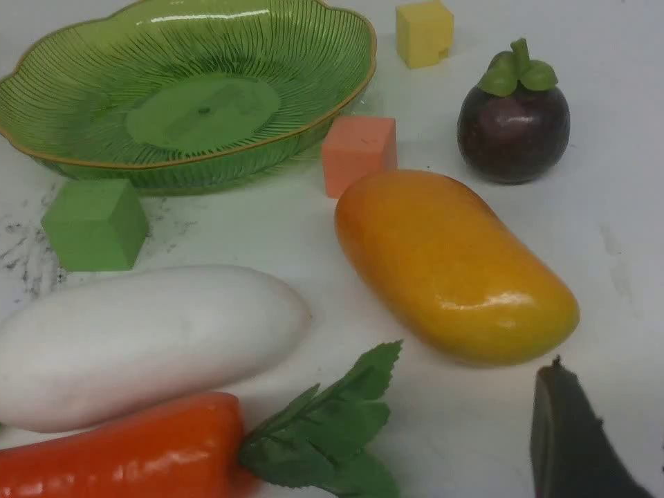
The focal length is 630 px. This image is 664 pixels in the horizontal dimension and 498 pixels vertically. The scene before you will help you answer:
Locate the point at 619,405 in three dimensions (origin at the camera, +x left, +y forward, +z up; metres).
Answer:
(-0.114, 0.241, -0.062)

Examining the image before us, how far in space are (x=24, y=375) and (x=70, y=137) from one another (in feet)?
0.770

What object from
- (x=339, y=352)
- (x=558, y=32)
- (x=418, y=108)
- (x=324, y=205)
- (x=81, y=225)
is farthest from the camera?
(x=558, y=32)

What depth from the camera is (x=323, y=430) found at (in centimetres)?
20.9

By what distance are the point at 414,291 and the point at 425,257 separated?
0.014m

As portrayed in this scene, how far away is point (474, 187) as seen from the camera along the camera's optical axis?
35.4 cm

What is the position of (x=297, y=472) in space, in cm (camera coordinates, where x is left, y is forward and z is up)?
(1.1, 21.1, -7.5)

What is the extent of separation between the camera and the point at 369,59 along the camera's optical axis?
401 millimetres

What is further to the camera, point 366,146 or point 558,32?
point 558,32

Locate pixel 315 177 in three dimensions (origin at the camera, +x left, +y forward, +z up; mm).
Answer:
(10, 378, 43)

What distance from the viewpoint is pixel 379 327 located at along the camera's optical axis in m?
0.285

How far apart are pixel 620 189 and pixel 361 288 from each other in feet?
0.522

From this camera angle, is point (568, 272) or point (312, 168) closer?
point (568, 272)

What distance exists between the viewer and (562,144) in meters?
0.332

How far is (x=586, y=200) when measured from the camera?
1.101ft

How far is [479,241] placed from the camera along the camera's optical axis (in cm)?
24.3

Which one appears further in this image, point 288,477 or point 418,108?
point 418,108

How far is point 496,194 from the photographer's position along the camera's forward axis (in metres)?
0.348

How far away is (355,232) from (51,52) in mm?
312

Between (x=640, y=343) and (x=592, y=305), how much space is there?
0.090 ft

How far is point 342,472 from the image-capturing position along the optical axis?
8.19 inches

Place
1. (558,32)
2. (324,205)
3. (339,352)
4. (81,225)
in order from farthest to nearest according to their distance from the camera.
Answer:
(558,32) → (324,205) → (81,225) → (339,352)

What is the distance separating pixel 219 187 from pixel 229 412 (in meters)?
0.190
